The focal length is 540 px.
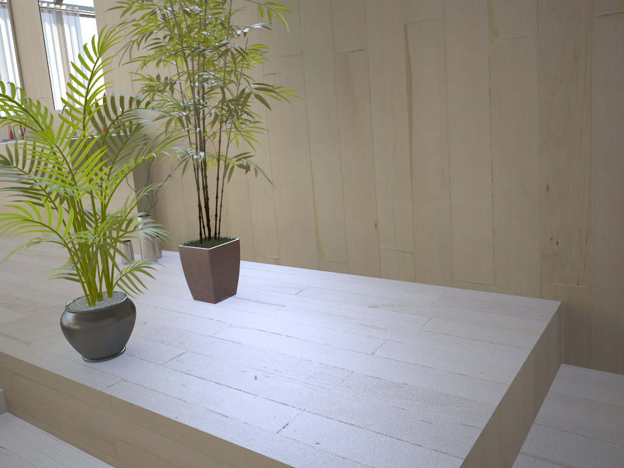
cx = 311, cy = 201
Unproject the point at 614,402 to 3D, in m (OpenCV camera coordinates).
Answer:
(1.07, 0.71, 1.90)

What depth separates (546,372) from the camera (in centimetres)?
197

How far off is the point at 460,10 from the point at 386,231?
1030mm

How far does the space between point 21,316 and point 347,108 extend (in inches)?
70.6

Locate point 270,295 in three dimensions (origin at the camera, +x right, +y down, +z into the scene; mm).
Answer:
(-191, 435, 2506)

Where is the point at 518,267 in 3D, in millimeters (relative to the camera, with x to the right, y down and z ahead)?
(860, 273, 2243)

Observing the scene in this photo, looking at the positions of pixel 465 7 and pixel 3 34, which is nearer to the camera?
pixel 465 7

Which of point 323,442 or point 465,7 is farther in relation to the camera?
point 465,7

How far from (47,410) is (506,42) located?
2206 mm

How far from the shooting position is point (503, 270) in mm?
2282

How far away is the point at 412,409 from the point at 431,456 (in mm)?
207

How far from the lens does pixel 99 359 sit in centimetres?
191

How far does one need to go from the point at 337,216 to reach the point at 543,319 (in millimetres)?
1083

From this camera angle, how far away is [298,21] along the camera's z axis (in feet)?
8.69

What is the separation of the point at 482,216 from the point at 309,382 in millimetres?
1084

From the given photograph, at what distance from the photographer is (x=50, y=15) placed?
3830 millimetres

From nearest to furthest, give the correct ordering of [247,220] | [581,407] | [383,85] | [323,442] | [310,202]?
[323,442]
[581,407]
[383,85]
[310,202]
[247,220]

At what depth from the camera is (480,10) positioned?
2149 mm

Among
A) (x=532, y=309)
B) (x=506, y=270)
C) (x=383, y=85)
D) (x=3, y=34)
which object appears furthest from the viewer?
(x=3, y=34)

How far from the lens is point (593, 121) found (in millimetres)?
1992

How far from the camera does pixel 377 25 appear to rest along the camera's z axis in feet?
7.92

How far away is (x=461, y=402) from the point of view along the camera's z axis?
1493 mm

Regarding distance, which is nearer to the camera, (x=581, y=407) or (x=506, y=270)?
(x=581, y=407)
